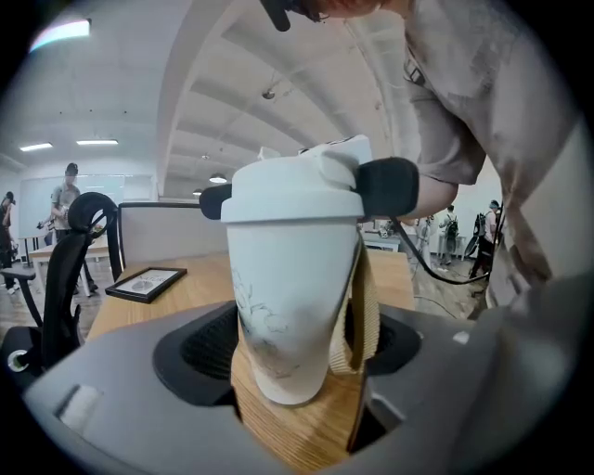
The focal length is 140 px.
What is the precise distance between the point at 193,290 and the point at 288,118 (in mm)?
4572

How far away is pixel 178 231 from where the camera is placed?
54.1cm

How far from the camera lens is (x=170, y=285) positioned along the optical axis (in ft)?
0.967

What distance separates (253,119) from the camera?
10.383ft

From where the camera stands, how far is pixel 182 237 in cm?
55.6

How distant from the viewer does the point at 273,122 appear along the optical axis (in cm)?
334.3

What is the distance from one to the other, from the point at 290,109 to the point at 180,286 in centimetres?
431.9

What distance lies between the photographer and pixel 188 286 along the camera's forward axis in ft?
1.034

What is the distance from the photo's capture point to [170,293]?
26.0cm

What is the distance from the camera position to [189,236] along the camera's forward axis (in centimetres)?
58.1

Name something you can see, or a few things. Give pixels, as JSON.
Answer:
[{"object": "bottle", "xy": [287, 279]}, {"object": "tan strap", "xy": [365, 307]}]

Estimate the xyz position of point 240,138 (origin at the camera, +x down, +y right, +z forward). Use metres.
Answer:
(-3.319, -1.826, 4.032)

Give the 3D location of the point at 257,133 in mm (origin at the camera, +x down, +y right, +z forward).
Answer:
(-3320, -1191, 3838)
